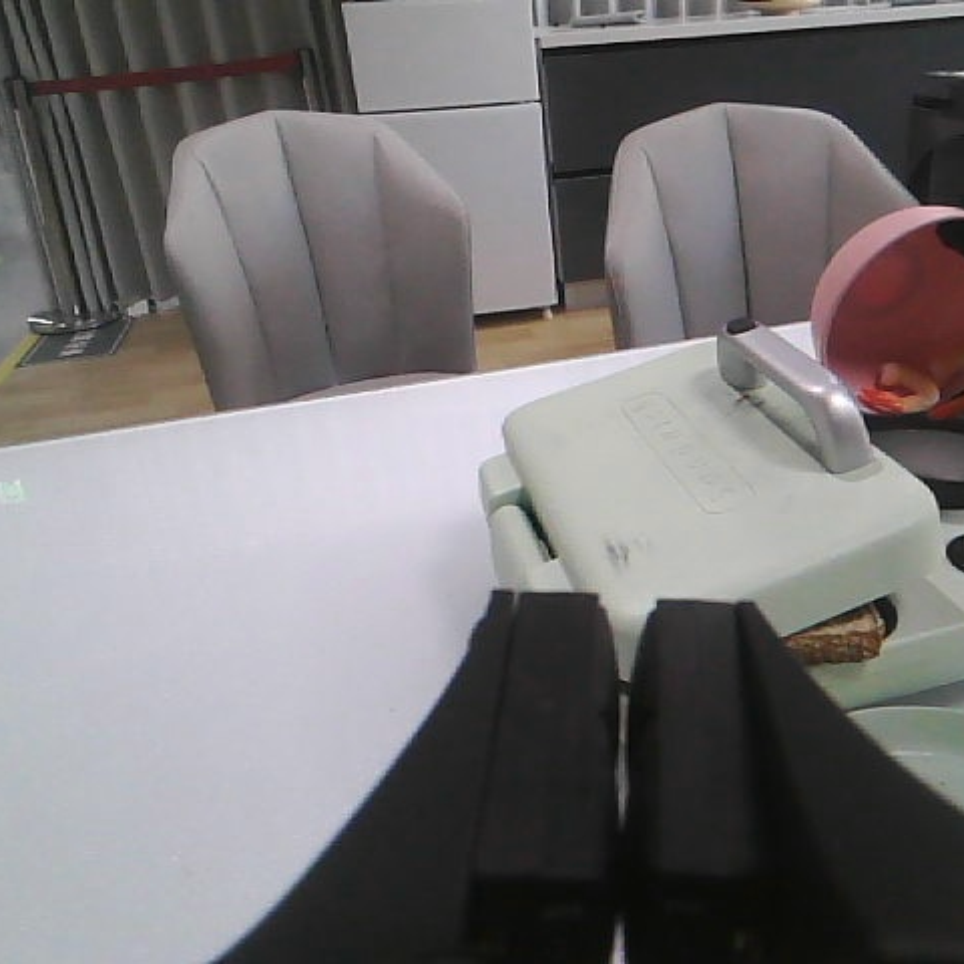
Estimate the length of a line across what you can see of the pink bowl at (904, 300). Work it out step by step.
Real size ≈ 10.1 cm
Edges: (890, 214), (931, 365)
Apparent size = √((931 − 890)² + (365 − 214)²) = 156 px
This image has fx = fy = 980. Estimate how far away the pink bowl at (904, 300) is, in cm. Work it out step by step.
Depth = focal length × real size ÷ apparent size = 980 × 10.1 ÷ 156 = 63.4 cm
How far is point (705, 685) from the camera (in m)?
0.097
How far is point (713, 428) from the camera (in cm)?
53.2
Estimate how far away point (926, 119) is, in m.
2.437
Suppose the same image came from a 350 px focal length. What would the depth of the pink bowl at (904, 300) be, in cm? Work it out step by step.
Depth = focal length × real size ÷ apparent size = 350 × 10.1 ÷ 156 = 22.7 cm
